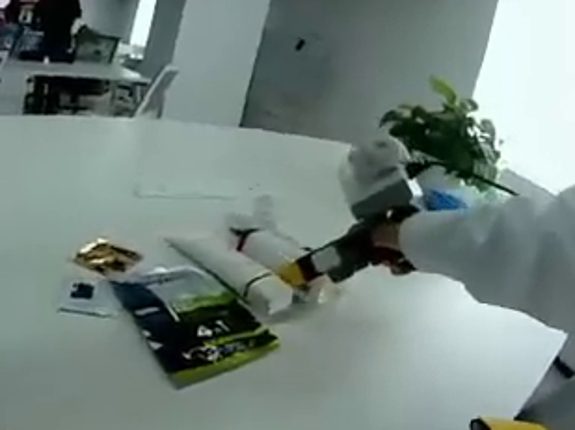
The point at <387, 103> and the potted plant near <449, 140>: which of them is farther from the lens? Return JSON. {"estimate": "point at <387, 103>"}
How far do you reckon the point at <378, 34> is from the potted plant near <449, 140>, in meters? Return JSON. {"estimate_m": 2.40}
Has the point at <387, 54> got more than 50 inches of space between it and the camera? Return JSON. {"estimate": true}
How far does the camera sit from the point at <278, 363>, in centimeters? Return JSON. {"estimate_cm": 34}
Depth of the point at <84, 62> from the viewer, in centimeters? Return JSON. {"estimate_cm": 299}
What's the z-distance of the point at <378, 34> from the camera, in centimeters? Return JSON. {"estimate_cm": 305}
